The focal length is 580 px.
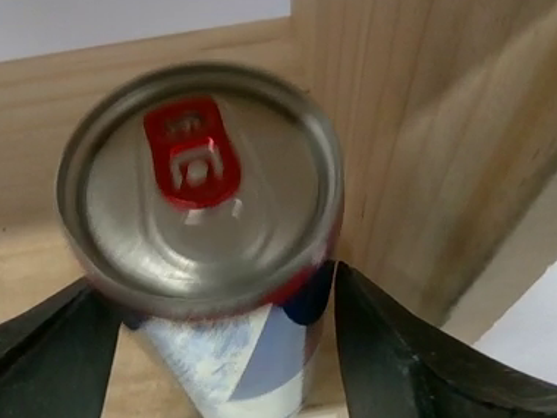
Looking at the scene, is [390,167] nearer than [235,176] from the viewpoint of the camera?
No

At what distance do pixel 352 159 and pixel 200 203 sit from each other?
0.367 ft

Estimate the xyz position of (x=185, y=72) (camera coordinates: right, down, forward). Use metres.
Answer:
(-0.019, -0.027, 0.114)

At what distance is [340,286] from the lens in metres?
0.136

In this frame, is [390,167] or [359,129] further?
[359,129]

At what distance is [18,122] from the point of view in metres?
0.277

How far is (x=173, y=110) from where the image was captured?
0.354ft

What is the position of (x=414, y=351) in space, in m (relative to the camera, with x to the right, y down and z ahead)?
(0.021, 0.022, 0.090)

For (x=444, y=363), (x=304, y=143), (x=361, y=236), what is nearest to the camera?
(x=444, y=363)

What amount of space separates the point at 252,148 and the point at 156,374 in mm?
138

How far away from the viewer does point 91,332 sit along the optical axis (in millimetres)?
119

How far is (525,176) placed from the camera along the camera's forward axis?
0.083 m

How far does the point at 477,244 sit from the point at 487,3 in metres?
0.041

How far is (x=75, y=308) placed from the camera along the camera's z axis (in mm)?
110

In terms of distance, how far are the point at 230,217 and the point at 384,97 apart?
2.66 inches

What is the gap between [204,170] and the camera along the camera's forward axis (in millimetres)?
103

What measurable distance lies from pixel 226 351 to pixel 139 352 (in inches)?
4.52

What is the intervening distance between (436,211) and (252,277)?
0.152 feet

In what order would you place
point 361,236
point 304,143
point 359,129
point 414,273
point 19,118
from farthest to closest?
1. point 19,118
2. point 361,236
3. point 359,129
4. point 414,273
5. point 304,143

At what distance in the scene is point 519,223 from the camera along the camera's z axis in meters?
0.089

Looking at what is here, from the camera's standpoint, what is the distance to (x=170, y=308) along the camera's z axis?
0.099 meters

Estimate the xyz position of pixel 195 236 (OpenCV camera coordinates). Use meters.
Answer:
(-0.015, 0.005, 0.101)

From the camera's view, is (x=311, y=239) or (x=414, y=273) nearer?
(x=311, y=239)
